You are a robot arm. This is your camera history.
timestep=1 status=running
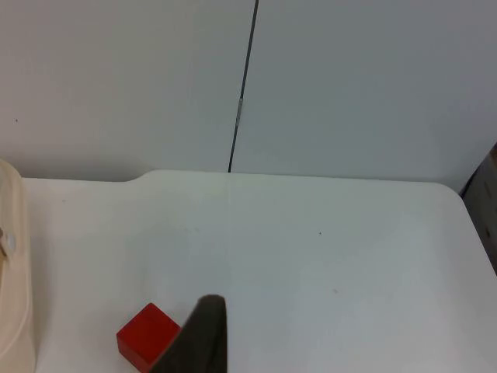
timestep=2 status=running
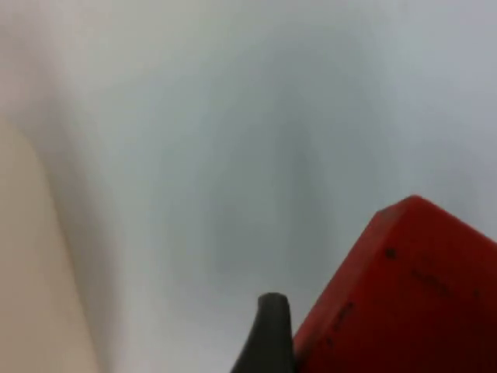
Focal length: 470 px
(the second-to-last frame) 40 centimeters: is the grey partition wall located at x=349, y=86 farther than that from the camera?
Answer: yes
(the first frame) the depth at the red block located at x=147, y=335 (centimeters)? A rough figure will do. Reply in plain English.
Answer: Relative to the camera, the red block located at x=147, y=335 sits at a depth of 49 centimeters.
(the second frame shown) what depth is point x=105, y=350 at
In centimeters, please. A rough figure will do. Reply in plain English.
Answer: Relative to the camera, point x=105, y=350 sits at a depth of 24 centimeters.
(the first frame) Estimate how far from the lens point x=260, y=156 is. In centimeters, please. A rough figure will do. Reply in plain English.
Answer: The distance between the lens and point x=260, y=156 is 71 centimeters.
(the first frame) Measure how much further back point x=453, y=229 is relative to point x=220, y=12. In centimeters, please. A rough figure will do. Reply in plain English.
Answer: Compared with point x=220, y=12, point x=453, y=229 is farther from the lens by 19 centimeters.
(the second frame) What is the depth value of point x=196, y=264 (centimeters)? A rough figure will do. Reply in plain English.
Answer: The distance from the camera to point x=196, y=264 comes out to 24 centimeters.
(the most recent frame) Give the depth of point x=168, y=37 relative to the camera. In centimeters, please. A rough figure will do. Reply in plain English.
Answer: The camera is separated from point x=168, y=37 by 26 centimeters.
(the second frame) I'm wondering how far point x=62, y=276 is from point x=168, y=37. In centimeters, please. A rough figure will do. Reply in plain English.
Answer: A string stretched from point x=168, y=37 to point x=62, y=276 would measure 14 centimeters.
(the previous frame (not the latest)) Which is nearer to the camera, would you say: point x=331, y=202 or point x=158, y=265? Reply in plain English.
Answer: Of point x=331, y=202 and point x=158, y=265, the one in front from the camera's view is point x=158, y=265.
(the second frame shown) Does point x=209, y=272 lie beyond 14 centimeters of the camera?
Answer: yes
